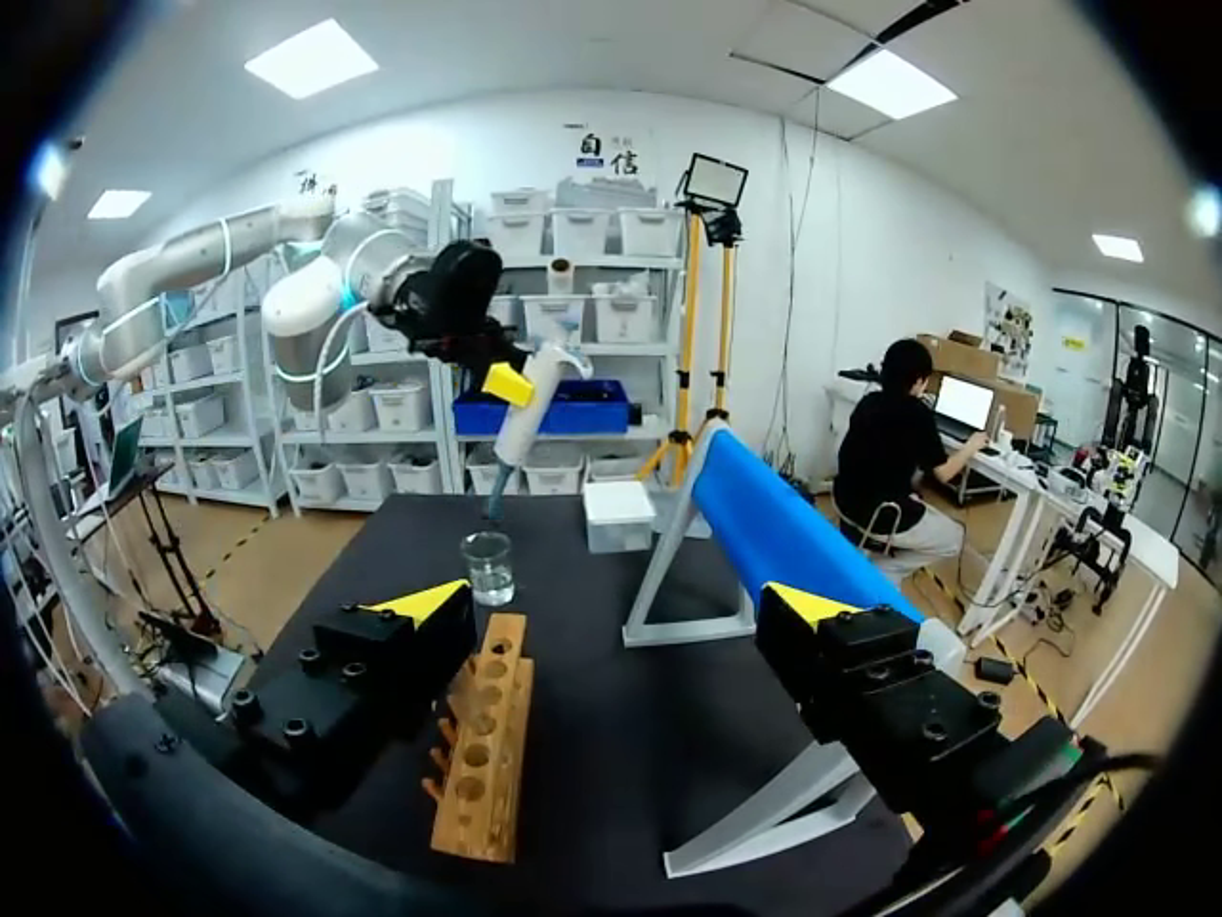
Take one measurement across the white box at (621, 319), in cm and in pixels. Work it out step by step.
Actual span ≈ 27.5 cm
Opposite edges: (596, 319), (655, 319)
Span in pixels = 655 − 596 = 59 px
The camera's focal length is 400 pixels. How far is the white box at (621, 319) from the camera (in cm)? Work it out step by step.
Distance from the camera = focal length × actual span ÷ span in pixels = 400 × 27.5 ÷ 59 = 186.4 cm
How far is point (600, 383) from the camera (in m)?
2.338
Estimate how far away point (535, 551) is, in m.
0.623
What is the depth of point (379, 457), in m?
2.156
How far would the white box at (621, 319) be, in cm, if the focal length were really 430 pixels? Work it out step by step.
Distance from the camera = focal length × actual span ÷ span in pixels = 430 × 27.5 ÷ 59 = 200.4 cm
